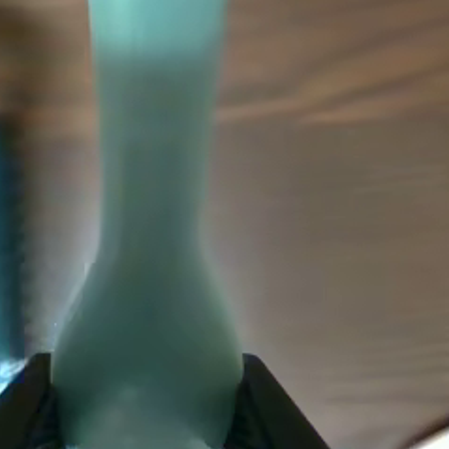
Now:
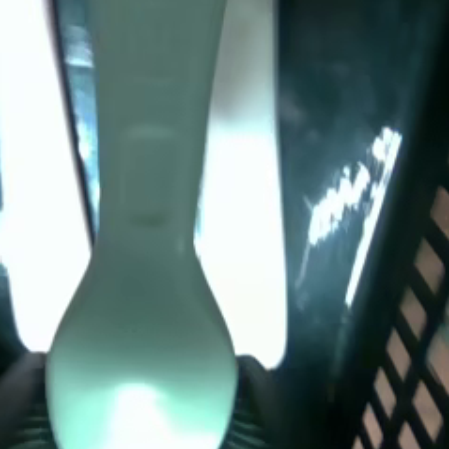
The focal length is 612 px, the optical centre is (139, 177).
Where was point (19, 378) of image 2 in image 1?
on the gripper
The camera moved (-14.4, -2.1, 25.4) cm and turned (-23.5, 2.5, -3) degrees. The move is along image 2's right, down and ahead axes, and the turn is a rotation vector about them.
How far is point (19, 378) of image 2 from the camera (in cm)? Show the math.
Match in image 1: it moves with the camera, so can't triangulate
Estimated depth: about 8.1 cm
